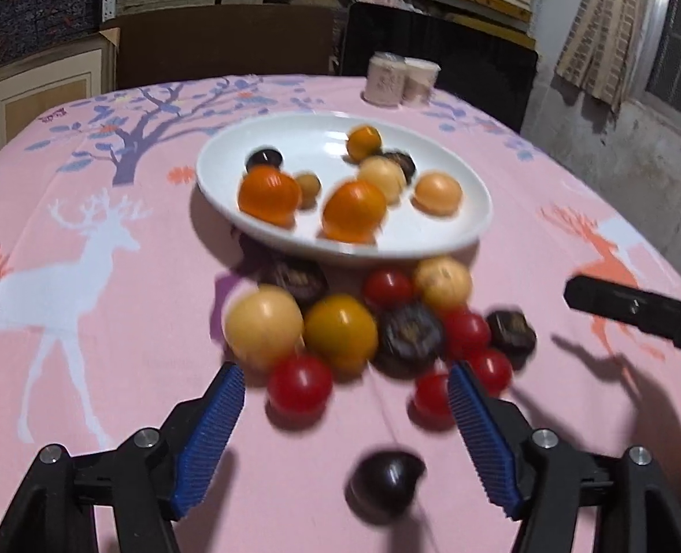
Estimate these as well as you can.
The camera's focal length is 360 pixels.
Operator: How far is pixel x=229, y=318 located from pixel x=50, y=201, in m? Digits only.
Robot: 0.254
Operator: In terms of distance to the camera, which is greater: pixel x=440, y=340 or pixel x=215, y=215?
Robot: pixel x=215, y=215
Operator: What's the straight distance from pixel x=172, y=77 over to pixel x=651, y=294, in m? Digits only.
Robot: 1.431
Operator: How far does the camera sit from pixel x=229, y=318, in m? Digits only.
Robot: 0.163
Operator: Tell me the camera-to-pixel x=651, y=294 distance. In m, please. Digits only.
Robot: 0.118
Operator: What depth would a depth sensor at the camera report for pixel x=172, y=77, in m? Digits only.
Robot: 1.064
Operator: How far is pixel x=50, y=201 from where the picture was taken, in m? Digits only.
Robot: 0.248
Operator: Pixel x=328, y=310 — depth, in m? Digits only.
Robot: 0.175
